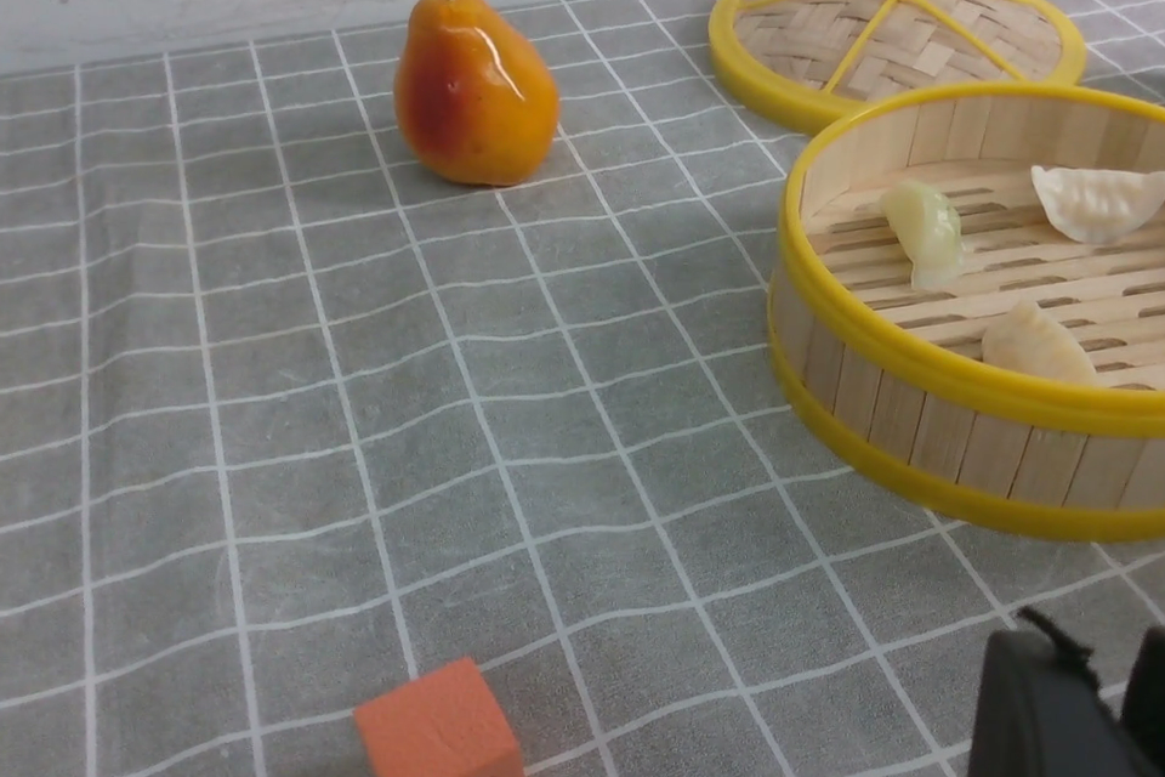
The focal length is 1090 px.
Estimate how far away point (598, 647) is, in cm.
35.4
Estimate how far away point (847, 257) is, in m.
0.47
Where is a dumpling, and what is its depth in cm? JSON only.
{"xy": [1101, 202], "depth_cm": 47.0}
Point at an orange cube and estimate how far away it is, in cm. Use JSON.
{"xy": [443, 748], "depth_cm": 29.1}
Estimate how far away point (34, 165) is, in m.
0.56
